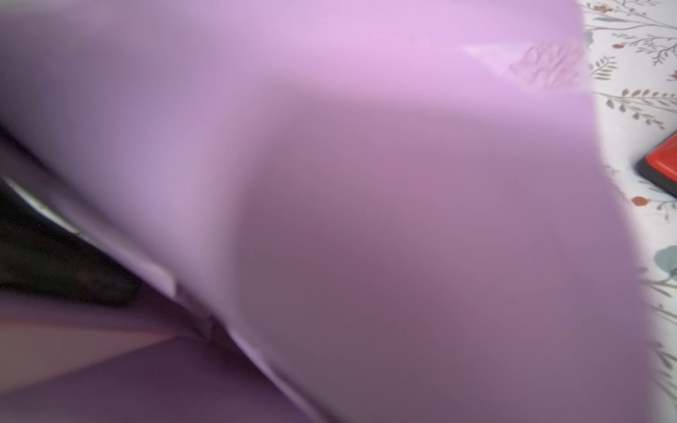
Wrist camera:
how far is it the point at column 589, row 50 to the point at column 419, row 405
Report lengths in cm. Return JSON.
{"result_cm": 28.4}

How much distance separates the camera from the point at column 423, row 381? Report lengths in cm. Return JSON.
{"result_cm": 8.4}

I want to know how far the point at column 423, row 381 is from the point at column 449, row 365. Report lengths in cm. Return JSON.
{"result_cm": 1.5}

The point at column 456, row 371 is how far from the camera? Report lengths in cm. Return JSON.
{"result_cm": 9.1}

I'm wondering how far the point at column 437, row 365 is from the point at column 602, row 127. Report lengths in cm. Return JSON.
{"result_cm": 18.7}

depth of the point at column 602, row 127
Report lengths in cm. Return JSON.
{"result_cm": 15.3}

